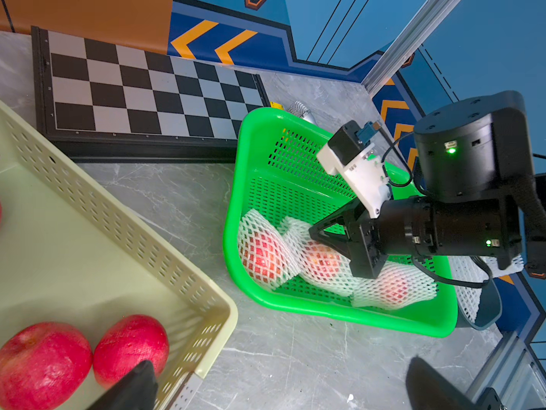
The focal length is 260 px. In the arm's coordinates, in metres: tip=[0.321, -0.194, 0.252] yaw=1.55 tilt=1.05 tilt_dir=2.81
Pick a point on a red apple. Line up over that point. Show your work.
Red apple: at (41, 366)
Where the gripper would land: (196, 375)
Error right in the image ≈ -0.108 m
Error up in the image ≈ 0.006 m
Image right, in the arm's axes = (cos(yaw), sin(yaw)) = (cos(1.55), sin(1.55)) = (0.021, 1.000)
Image up, in the arm's axes = (-sin(yaw), cos(yaw)) = (-1.000, 0.021)
Move = error right * image right + error up * image up = -0.108 * (0.021, 1.000) + 0.006 * (-1.000, 0.021) = (-0.008, -0.108) m
Target = tip + move = (0.321, -0.194) + (-0.008, -0.108) = (0.313, -0.302) m
Length of the move = sqrt((-0.008)^2 + (-0.108)^2) = 0.108 m
Lined up to begin with (within 0.02 m)? 0.108 >= 0.02, so no
